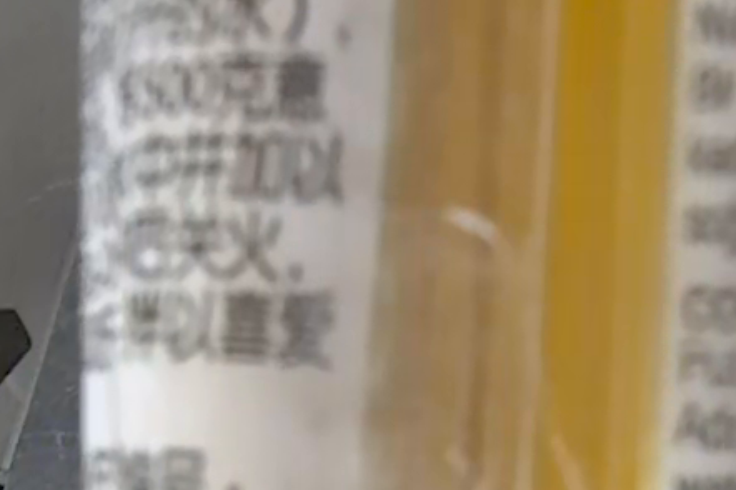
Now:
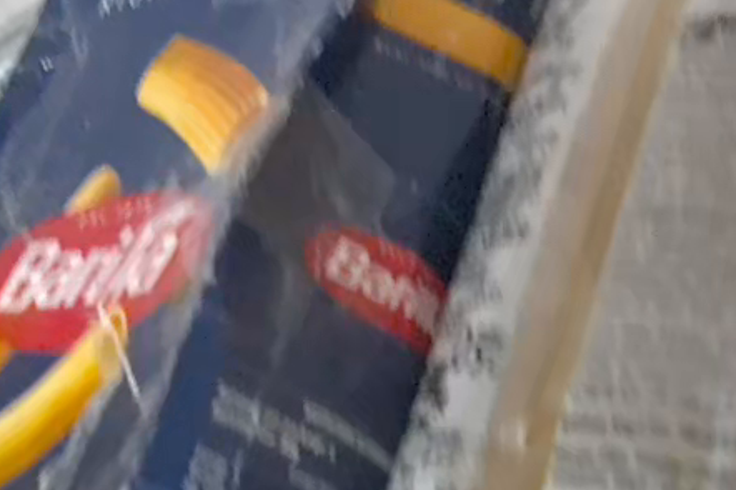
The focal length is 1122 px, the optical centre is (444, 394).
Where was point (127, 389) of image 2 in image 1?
out of view
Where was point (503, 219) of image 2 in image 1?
out of view
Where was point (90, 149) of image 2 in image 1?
out of view
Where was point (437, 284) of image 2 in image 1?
out of view
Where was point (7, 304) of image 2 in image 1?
out of view
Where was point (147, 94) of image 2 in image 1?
out of view
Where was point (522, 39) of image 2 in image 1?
out of view
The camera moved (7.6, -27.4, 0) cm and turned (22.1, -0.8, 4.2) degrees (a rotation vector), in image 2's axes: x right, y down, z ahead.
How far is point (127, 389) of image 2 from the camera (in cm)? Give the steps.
Match in image 1: out of view, so can't triangulate
Estimated depth ≈ 19.9 cm
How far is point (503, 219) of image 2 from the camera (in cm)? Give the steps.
Match in image 1: out of view, so can't triangulate
Estimated depth ≈ 19.8 cm
